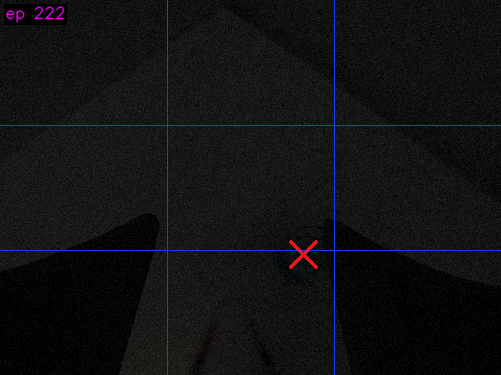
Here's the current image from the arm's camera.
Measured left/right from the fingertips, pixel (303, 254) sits 6.6 cm right.
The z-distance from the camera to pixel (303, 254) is 35.1 cm.
